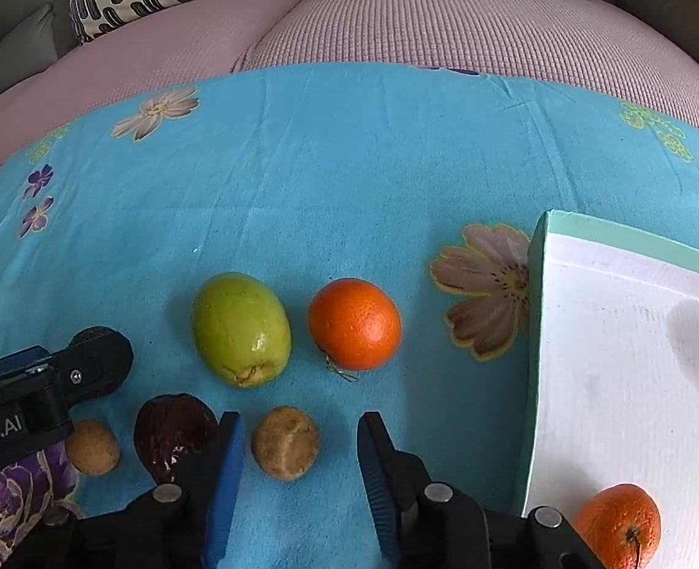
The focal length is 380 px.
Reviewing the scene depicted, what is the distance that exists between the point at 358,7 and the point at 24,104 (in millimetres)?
670

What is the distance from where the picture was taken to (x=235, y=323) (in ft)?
0.434

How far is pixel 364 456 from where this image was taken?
10.3 centimetres

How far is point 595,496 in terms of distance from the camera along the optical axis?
9.7 centimetres

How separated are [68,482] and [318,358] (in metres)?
0.140

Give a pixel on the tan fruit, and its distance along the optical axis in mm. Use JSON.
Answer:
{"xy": [286, 443], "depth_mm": 118}

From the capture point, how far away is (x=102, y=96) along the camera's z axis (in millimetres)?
385

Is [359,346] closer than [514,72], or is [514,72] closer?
[359,346]

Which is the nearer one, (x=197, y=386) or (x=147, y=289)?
(x=197, y=386)

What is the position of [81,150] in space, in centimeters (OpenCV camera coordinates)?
(-24.7, -13.8, 27.5)

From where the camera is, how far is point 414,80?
26.0 cm

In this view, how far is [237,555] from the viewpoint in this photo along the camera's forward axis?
110 millimetres

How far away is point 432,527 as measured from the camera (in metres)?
0.068

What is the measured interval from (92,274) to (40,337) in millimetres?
55

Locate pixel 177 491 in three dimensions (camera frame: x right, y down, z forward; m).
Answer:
(-0.038, 0.046, 0.068)

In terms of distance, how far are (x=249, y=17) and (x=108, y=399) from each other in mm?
602

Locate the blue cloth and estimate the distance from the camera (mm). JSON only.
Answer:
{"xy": [330, 181], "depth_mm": 208}

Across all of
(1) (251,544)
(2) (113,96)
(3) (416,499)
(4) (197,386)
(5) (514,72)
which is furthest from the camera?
(2) (113,96)

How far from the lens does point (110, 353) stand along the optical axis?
5.62 inches
